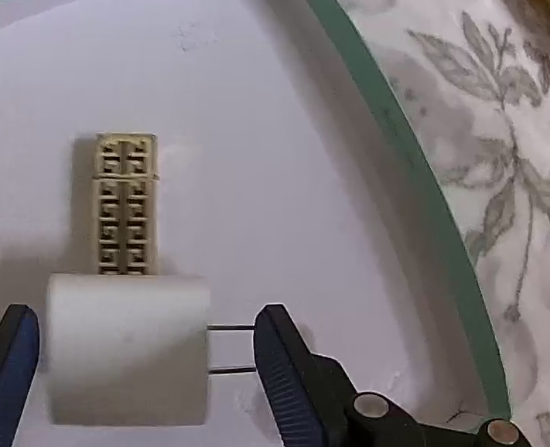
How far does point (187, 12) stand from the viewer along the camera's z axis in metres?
0.184

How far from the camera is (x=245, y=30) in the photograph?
189mm

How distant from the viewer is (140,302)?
117 millimetres

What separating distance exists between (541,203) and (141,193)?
7.65 inches

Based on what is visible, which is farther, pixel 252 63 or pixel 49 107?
pixel 252 63

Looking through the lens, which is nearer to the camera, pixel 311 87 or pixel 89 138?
pixel 89 138

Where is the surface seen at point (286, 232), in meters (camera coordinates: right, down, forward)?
(0.004, 0.003, 0.176)

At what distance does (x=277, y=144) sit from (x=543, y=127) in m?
0.159

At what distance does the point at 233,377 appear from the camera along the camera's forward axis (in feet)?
0.528

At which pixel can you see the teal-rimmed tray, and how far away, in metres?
(339, 34), 0.177 metres

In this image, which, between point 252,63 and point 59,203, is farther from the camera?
point 252,63

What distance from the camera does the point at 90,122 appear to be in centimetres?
16.4

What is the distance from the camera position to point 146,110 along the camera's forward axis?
0.560ft

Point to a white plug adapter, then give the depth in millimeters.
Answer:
(130, 351), 114 millimeters

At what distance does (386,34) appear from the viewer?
211 millimetres

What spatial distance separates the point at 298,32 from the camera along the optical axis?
193 millimetres

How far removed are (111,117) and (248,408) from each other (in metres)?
0.118

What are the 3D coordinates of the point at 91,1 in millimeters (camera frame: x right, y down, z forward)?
(-73, -94, 173)

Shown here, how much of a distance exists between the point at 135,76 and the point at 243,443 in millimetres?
143
